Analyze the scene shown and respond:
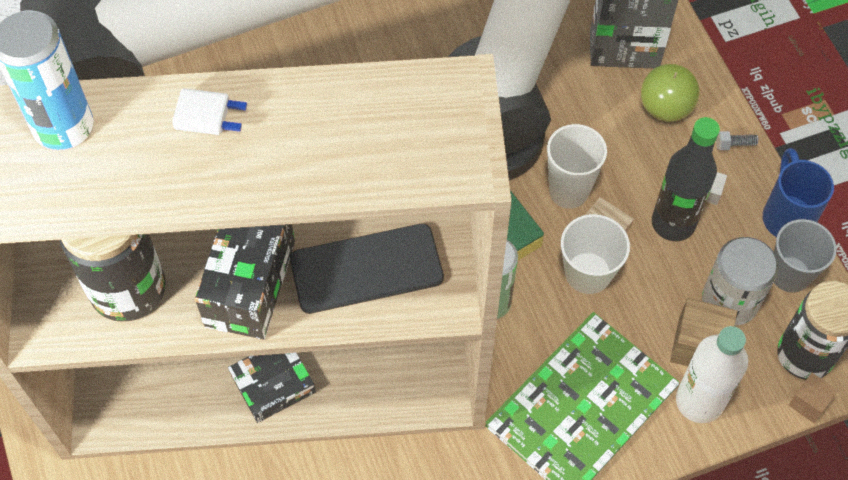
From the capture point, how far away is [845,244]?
2536 mm

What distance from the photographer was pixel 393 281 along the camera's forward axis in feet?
4.583

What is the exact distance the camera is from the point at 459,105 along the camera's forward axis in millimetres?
1177

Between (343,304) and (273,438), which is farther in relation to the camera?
(273,438)

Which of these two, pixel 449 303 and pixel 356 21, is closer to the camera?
pixel 449 303

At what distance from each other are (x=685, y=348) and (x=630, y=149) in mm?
321

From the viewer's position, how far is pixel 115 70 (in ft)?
4.583

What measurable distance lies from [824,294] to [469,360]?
16.64 inches

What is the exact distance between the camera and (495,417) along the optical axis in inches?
64.19

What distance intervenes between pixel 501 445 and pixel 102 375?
0.500 metres

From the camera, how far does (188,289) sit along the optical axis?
1.401 m

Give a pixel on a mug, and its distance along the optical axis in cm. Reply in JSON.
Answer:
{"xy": [801, 189], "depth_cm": 176.3}

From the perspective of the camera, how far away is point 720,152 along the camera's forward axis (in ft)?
5.975

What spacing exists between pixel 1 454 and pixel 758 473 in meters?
1.322

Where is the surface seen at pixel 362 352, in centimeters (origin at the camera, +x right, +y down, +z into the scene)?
(-7.7, 14.0, 167.0)

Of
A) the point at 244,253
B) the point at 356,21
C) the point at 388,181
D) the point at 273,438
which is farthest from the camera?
the point at 356,21

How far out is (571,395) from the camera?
164.4cm

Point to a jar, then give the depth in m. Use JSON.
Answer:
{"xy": [816, 332], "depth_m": 1.557}

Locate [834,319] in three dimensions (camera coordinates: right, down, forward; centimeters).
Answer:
(47.4, 9.2, 154.5)
